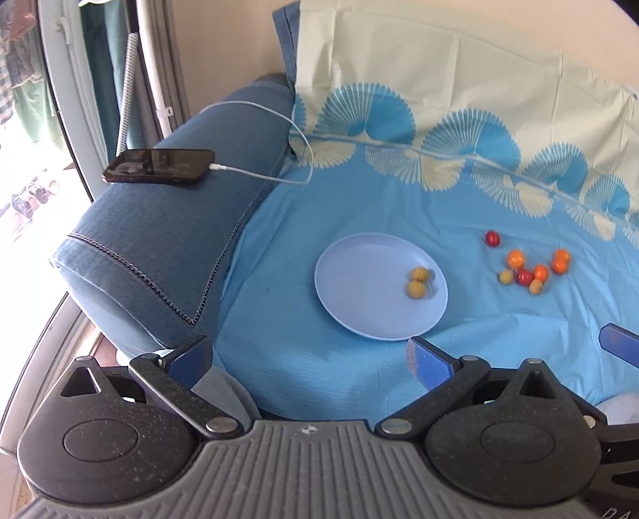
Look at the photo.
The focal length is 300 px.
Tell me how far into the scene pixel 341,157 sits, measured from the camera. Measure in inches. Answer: The depth is 27.3 in.
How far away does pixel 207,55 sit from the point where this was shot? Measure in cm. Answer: I'd estimate 78.2 cm.
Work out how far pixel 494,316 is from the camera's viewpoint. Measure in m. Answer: 0.378 m, roughly.
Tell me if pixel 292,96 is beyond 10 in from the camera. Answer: yes
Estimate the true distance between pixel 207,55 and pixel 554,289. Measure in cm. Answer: Looks like 117.5 cm.
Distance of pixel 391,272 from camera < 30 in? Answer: yes
